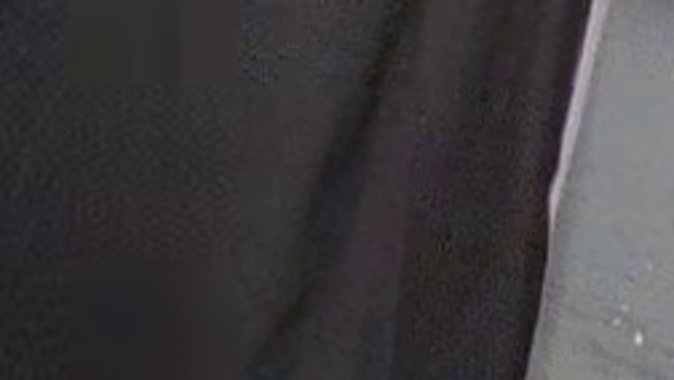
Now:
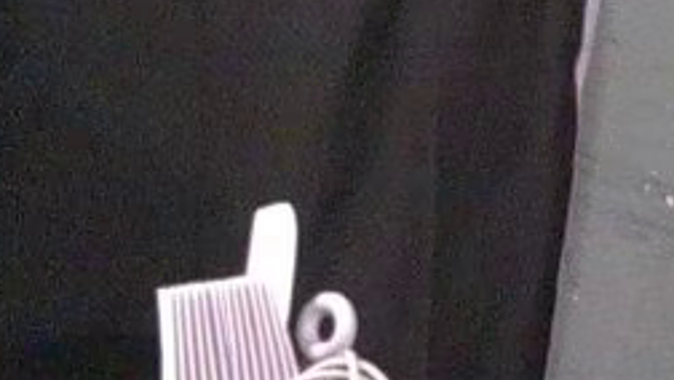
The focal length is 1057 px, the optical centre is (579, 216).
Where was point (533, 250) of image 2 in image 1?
[494, 377]
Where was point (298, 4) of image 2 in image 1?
[266, 117]
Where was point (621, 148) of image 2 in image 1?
[591, 278]
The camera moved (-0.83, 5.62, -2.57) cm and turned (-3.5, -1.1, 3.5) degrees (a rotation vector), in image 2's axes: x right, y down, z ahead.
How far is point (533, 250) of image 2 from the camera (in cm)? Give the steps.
Same point in image 1: (494, 377)
Lens distortion: small
Without the rotation = (494, 377) rotated by (3.5, 1.1, -3.5) degrees = (523, 316)
Parallax in y = 316 − 250 = 66 px
Pixels from centre = 316 − 216 = 100 px
Depth = (focal length × move down − pixels from centre × move ahead) / parallax = (1057 × 5.62 − 100 × (-2.57)) / 66 = (5940.34 − (-257)) / 66 = 6197.34 / 66 = 93.9 cm
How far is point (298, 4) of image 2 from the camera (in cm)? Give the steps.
Same point in image 1: (266, 117)
Lens distortion: small
Without the rotation = (266, 117) rotated by (3.5, 1.1, -3.5) degrees = (278, 71)
Parallax in y = 71 − 4 = 67 px
Pixels from centre = 71 − 216 = -145 px
Depth = (focal length × move down − pixels from centre × move ahead) / parallax = (1057 × 5.62 − (-145) × (-2.57)) / 67 = (5940.34 − 372.65) / 67 = 5567.69 / 67 = 83.1 cm
